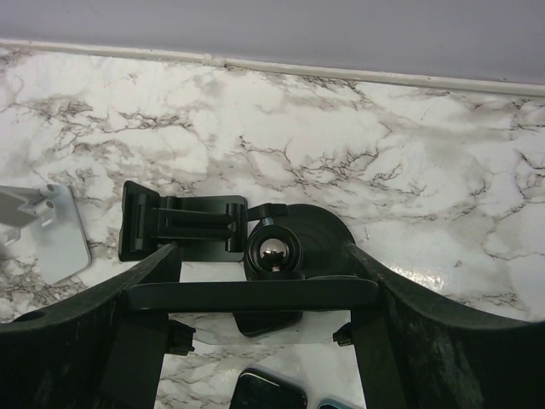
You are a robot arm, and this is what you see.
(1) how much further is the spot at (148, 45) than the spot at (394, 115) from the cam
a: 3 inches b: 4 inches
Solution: a
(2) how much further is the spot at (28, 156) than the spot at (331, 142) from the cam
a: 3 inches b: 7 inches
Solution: a
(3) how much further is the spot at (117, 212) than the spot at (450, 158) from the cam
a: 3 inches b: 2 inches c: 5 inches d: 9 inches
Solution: a
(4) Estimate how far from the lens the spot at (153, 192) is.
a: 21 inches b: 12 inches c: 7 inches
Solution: b
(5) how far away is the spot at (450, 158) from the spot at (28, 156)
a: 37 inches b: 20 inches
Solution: b
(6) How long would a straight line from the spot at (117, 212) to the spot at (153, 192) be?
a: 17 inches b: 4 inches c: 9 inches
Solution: b
